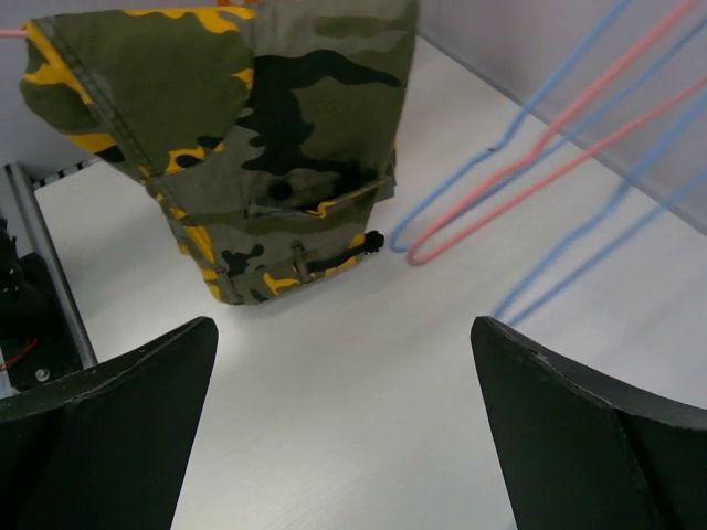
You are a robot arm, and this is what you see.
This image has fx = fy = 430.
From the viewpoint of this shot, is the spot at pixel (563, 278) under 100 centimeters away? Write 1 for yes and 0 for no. 1
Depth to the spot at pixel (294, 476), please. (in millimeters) Maybe 421 millimeters.
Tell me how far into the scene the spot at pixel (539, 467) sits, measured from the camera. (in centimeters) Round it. Roughly 10 centimeters.
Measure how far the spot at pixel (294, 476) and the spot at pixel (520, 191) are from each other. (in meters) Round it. About 0.46 meters.
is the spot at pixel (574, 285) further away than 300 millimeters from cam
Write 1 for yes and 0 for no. 1
